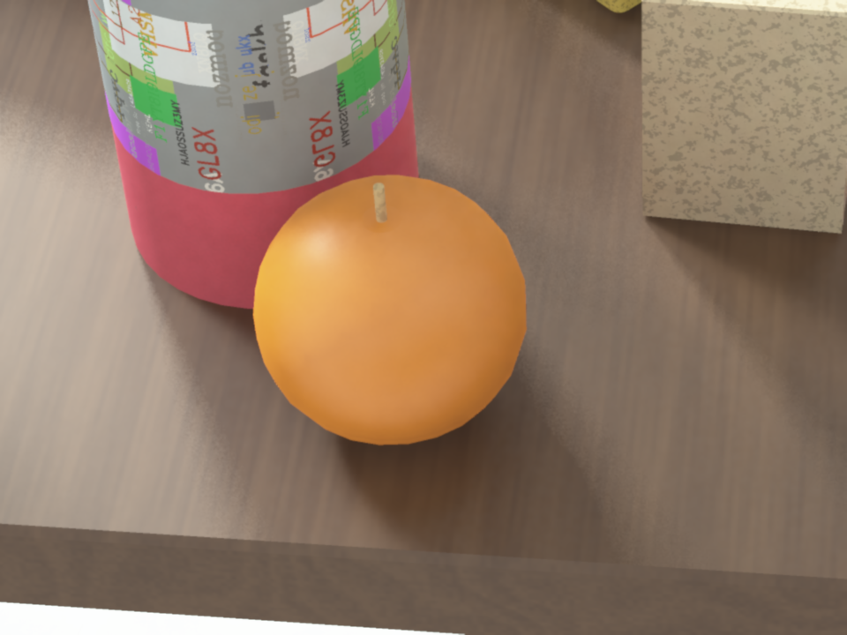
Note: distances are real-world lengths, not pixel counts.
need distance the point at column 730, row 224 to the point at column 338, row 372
approx. 13.3cm
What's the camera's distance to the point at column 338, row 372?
approx. 63.3cm
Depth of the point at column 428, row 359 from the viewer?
approx. 63.1cm
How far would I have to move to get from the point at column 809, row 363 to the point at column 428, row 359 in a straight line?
approx. 10.5cm
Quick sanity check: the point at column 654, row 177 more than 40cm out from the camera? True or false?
true
